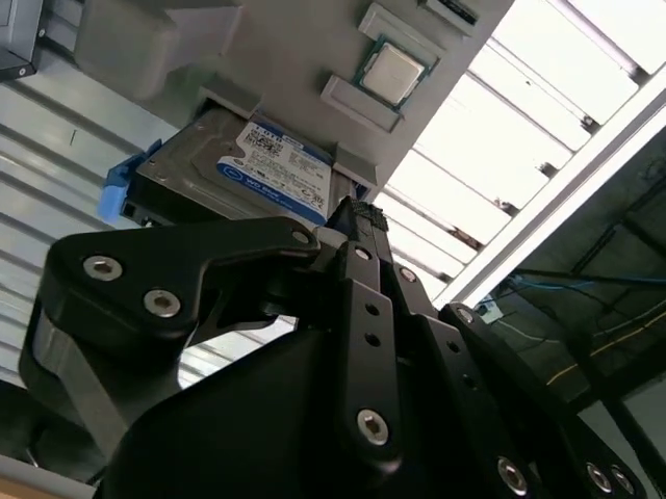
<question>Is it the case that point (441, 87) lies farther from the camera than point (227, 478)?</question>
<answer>yes</answer>
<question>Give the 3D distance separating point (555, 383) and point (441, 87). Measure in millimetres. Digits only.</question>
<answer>1619</answer>
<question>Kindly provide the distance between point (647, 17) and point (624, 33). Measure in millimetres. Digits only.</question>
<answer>14</answer>
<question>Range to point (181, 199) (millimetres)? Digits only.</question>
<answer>161</answer>
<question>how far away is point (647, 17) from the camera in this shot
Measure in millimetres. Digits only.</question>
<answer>257</answer>
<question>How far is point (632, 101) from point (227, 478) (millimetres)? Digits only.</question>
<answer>345</answer>
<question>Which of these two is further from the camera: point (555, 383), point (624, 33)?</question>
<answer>point (555, 383)</answer>
